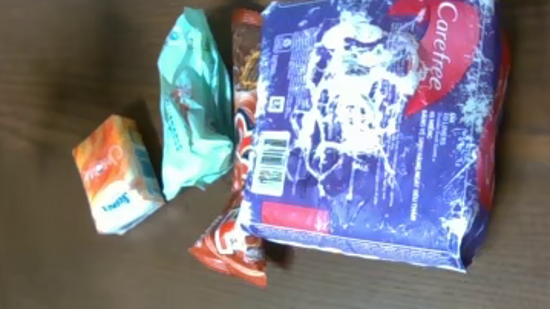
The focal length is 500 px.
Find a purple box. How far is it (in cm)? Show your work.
Pixel: (382, 86)
Endpoints: (259, 100), (495, 128)
Size in pixels = √((495 − 259)² + (128 − 100)²) = 238 px
Physical size ≈ 11.3 cm
Distance = focal length × physical size ÷ size in pixels = 500 × 11.3 ÷ 238 = 23.7 cm
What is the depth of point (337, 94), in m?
0.232
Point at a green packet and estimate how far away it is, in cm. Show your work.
Pixel: (195, 83)
Endpoints: (192, 9), (197, 185)
Size in pixels = √((197 − 192)² + (185 − 9)²) = 176 px
Physical size ≈ 10.9 cm
Distance = focal length × physical size ÷ size in pixels = 500 × 10.9 ÷ 176 = 31.0 cm
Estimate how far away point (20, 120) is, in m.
0.462
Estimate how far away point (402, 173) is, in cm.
21.8
